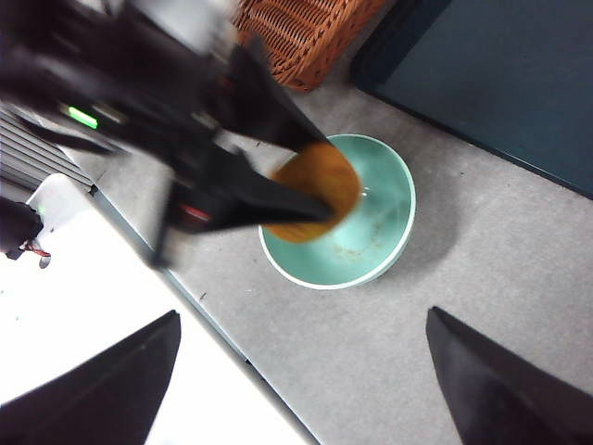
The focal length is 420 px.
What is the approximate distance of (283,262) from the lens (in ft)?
1.044

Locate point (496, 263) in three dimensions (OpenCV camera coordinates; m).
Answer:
(0.136, 0.030, 0.297)

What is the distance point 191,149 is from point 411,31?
0.290m

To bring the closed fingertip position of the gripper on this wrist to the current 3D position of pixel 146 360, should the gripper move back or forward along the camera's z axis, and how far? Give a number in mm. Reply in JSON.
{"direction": "back", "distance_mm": 23}

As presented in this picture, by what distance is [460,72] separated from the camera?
0.355 meters

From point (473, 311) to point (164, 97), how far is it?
0.795 ft

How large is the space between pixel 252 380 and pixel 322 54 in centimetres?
29.2

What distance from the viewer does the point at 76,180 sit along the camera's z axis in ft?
1.731

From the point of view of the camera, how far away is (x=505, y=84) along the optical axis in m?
0.335

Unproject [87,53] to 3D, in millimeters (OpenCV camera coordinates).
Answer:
(-82, -64, 160)

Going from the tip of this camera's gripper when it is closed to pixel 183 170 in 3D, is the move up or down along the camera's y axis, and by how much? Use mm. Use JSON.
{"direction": "up", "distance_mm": 53}

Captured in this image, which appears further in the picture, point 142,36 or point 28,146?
point 28,146

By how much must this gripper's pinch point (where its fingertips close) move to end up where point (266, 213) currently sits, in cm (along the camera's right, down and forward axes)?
(-2.1, -3.4, 9.4)

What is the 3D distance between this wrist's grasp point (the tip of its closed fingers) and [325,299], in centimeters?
21.9

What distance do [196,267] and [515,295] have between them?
0.273 metres

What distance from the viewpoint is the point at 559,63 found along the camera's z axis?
323 mm

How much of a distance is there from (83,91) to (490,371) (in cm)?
16.7

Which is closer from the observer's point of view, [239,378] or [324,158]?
[324,158]

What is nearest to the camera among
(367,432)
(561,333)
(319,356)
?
(561,333)

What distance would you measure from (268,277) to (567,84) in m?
0.281

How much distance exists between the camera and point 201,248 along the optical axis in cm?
40.6

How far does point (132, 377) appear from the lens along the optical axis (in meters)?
0.094

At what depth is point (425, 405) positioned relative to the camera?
28.5cm

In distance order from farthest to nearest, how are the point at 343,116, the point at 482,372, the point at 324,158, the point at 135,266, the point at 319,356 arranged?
1. the point at 135,266
2. the point at 343,116
3. the point at 319,356
4. the point at 324,158
5. the point at 482,372

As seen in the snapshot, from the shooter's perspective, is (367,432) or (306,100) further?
(306,100)

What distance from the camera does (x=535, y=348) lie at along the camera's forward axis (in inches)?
10.69

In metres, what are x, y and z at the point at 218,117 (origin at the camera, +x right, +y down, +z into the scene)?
(-0.043, -0.052, 0.210)
